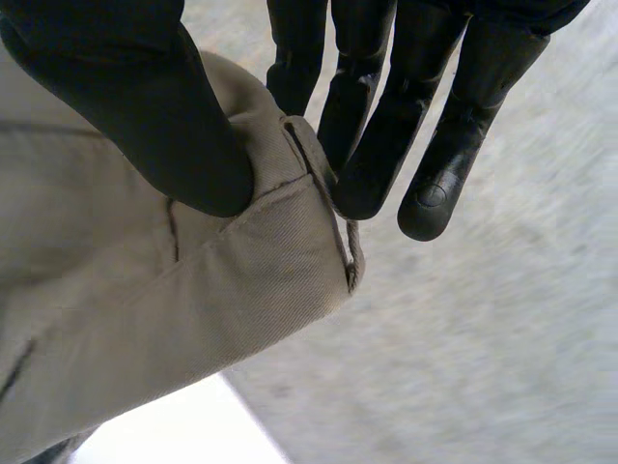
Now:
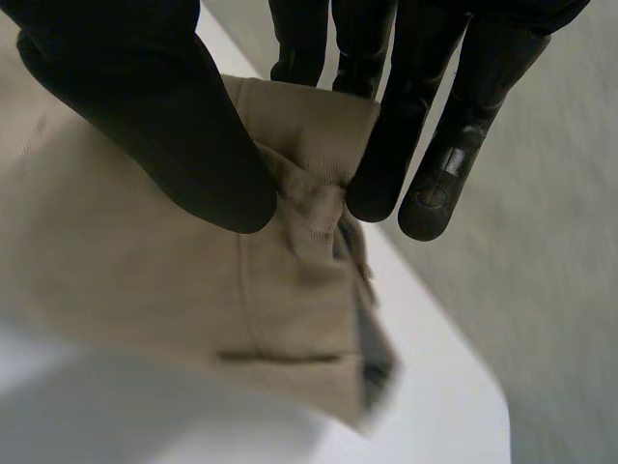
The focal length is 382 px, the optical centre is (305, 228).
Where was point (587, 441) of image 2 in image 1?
out of view
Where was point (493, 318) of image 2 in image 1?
out of view
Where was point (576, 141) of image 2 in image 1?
[444, 371]
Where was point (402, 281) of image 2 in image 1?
out of view
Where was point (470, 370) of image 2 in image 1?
out of view
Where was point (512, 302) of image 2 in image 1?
out of view
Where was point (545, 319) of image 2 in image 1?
out of view
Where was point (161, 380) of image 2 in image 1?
out of view
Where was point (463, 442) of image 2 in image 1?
out of view
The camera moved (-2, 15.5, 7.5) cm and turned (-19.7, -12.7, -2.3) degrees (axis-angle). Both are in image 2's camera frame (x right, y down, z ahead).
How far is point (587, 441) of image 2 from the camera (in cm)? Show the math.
In image 1: out of view, so can't triangulate
Depth by eye ~ 59.7 cm
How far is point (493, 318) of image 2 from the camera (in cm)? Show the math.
In image 1: out of view, so can't triangulate
Depth by eye ~ 62.6 cm
